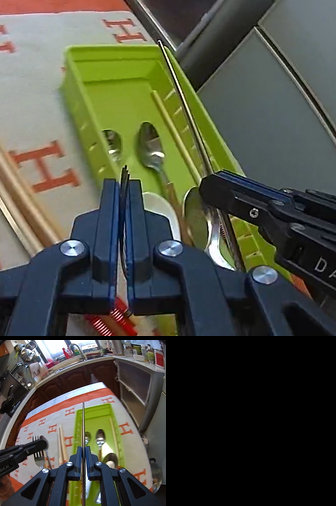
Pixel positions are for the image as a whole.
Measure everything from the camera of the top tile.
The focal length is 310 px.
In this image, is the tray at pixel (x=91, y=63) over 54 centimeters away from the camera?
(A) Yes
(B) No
B
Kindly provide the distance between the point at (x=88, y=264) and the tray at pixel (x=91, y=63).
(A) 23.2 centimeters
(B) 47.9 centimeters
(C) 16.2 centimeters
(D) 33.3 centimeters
A
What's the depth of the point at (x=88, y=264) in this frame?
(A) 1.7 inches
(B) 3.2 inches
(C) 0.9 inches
B
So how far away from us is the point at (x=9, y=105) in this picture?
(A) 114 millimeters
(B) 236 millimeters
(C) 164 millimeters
B
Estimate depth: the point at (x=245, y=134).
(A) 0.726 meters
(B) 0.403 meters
A
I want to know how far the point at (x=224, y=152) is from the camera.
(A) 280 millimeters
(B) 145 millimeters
A
